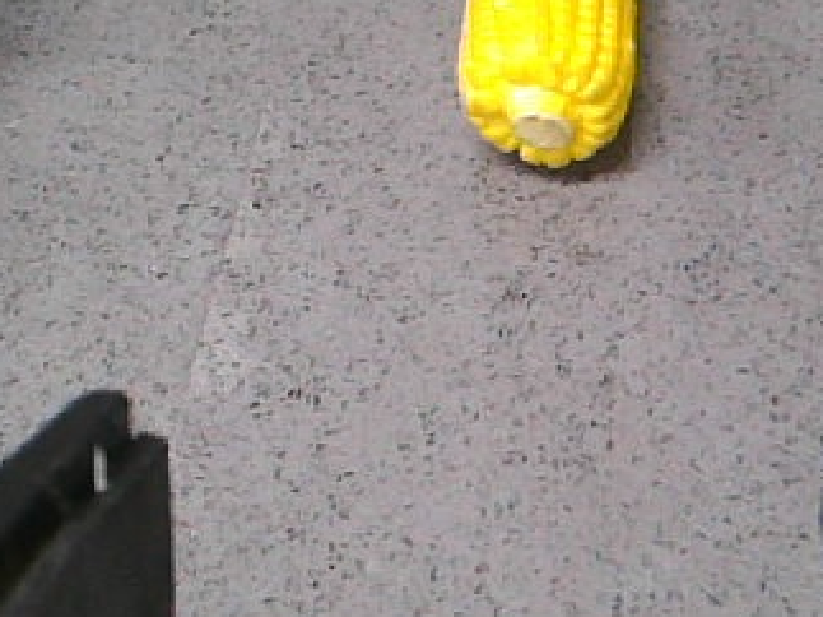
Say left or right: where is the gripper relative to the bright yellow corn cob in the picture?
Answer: left
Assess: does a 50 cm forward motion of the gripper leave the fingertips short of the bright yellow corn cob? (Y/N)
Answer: N.
